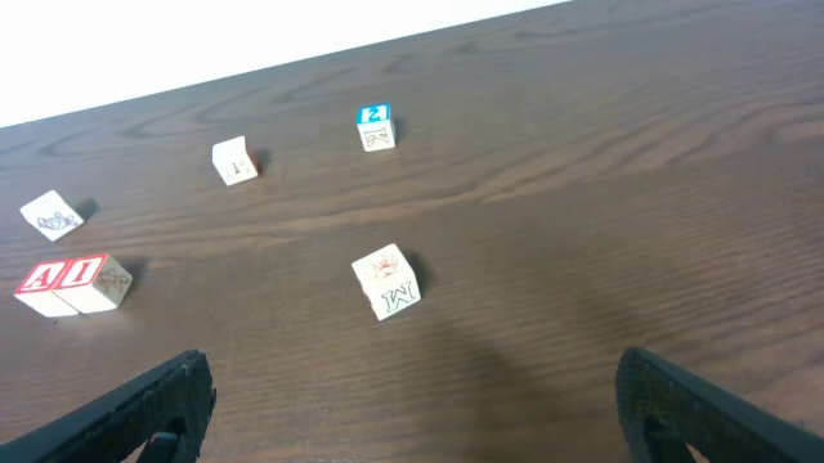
Horizontal direction for moving the white cube at (93, 284) to the white block at (233, 161)? (left/right)
(A) left
(B) right

(B)

To get to the white cube at (93, 284), does the white block at (233, 161) need to travel up or down in the frame?
(A) down
(B) up

(A)

So if the arm pushes the gripper 40 centimeters forward, do the fingertips end up past the white cube at (93, 284) or not?
(A) No
(B) Yes

(B)

